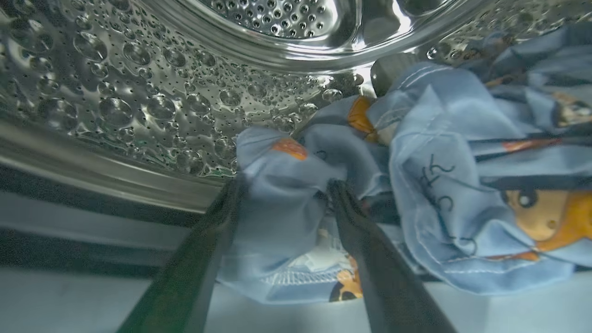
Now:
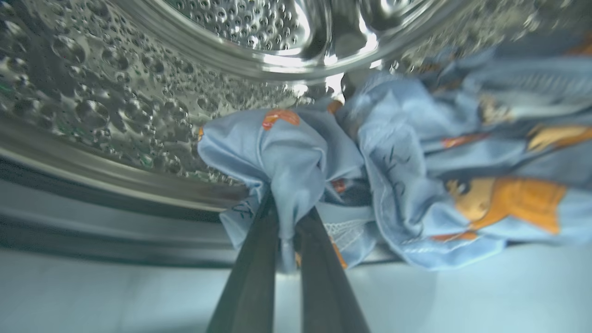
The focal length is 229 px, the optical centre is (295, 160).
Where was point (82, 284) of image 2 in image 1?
[102, 294]
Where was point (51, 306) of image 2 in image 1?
[70, 318]
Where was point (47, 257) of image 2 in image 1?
[66, 268]
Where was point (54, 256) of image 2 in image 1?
[73, 266]
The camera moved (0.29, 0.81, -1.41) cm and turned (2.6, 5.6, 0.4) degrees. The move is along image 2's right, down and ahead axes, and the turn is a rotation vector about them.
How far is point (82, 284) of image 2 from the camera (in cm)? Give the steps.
Match in image 1: (102, 294)
Lens distortion: too large to triangulate
Depth by eye ≈ 10.3 cm
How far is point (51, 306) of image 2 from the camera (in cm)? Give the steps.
Match in image 1: (70, 318)
Lens distortion: too large to triangulate
Depth by eye ≈ 9.0 cm
